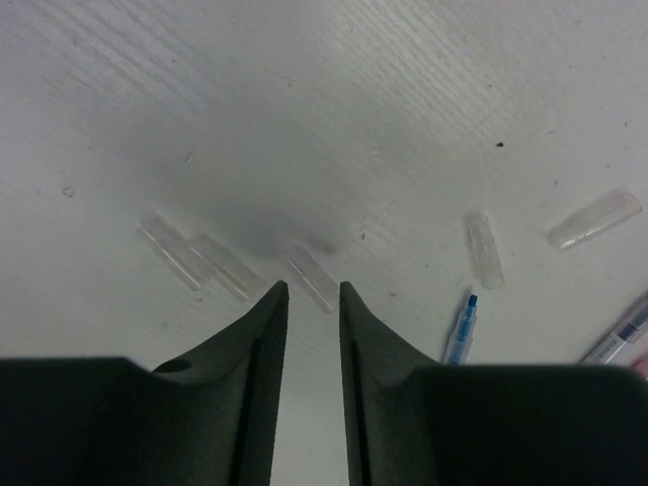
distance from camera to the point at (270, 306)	5 in
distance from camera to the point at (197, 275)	6 in
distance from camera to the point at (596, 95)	6 in
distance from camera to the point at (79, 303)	7 in
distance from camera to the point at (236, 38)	5 in
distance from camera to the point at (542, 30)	5 in
